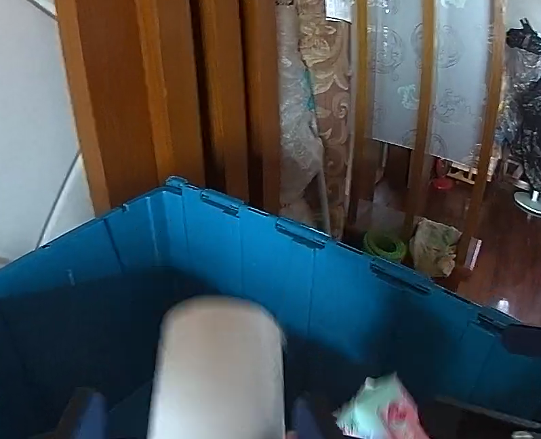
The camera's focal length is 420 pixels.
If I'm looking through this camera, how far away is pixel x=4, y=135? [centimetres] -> 52.5 cm
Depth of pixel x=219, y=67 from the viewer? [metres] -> 0.648 m
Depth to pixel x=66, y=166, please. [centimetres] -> 63.0 cm
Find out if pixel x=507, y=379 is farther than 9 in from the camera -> yes
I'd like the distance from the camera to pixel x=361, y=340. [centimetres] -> 42.0 cm
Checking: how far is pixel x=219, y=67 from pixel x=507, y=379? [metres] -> 0.586 m
